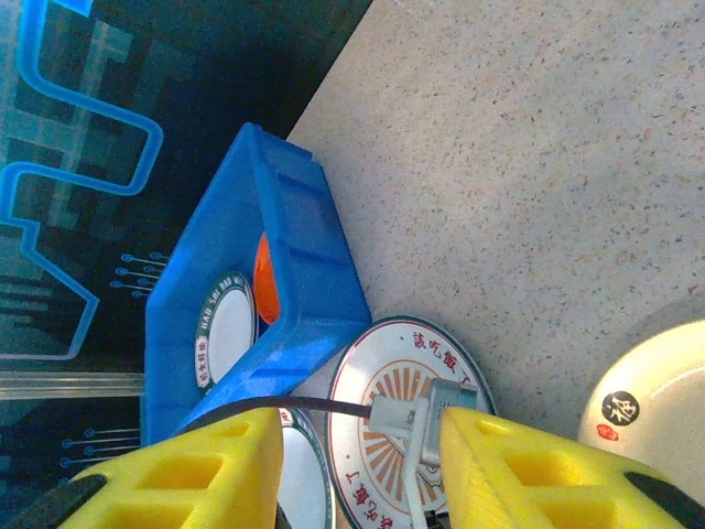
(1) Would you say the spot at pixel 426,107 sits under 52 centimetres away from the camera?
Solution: Yes
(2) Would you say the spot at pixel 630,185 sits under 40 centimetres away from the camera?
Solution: Yes
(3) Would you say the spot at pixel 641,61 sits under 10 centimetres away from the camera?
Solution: No
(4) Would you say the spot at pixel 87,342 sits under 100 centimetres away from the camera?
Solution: Yes
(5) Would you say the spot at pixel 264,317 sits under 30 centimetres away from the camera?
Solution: No
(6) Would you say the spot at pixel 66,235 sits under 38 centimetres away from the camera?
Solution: No
